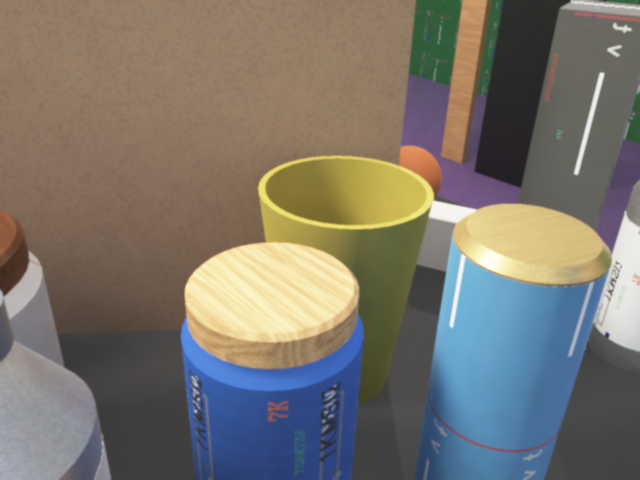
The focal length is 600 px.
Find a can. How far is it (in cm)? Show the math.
Location: (509, 342)
Edge pixels: (436, 336), (581, 359)
Apparent size = √((581 − 436)² + (359 − 336)²) = 147 px
Actual size ≈ 5.1 cm
Depth = focal length × actual size ÷ apparent size = 600 × 5.1 ÷ 147 = 20.8 cm
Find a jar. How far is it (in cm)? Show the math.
Location: (272, 364)
Edge pixels: (184, 361), (360, 361)
Apparent size = 360 − 184 = 176 px
Actual size ≈ 6.2 cm
Depth = focal length × actual size ÷ apparent size = 600 × 6.2 ÷ 176 = 21.1 cm
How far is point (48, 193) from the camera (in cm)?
31.7
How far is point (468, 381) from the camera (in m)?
0.215
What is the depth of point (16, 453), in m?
0.150
